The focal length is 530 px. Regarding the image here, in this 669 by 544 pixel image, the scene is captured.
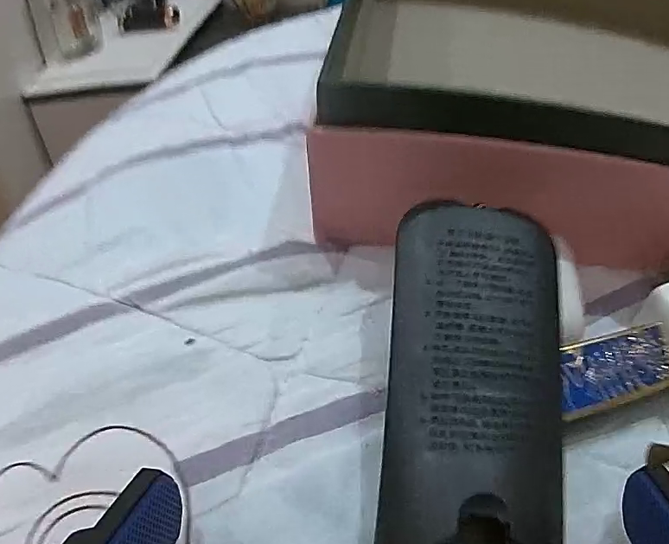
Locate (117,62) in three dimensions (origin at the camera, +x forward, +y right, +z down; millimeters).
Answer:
(866, -403, -384)

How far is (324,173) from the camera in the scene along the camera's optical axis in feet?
0.506

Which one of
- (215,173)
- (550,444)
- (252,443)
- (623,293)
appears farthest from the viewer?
(215,173)

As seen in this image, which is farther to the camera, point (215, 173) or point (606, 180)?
point (215, 173)

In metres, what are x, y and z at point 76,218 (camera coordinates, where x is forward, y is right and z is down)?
(0.186, -0.099, -0.022)

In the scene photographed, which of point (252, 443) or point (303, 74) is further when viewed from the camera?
point (303, 74)

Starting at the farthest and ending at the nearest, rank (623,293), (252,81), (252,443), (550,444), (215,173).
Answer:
(252,81) → (215,173) → (623,293) → (252,443) → (550,444)

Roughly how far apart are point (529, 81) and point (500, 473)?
20.8 cm

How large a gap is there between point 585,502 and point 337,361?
78 millimetres

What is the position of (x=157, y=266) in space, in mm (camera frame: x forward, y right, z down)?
(169, -58, -2)

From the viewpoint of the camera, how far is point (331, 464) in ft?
0.416

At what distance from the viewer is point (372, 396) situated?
0.139 meters

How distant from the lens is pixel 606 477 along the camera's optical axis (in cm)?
12.1

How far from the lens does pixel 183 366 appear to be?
0.476 feet

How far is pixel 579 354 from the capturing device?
13.3 centimetres

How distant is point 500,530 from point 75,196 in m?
0.189

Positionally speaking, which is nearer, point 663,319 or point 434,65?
point 663,319

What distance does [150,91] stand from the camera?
25.4 centimetres

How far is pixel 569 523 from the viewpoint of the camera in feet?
0.372

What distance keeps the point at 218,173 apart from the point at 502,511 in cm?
15.6

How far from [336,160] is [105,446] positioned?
10.2cm

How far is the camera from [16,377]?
14.3 cm

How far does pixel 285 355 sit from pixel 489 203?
74mm
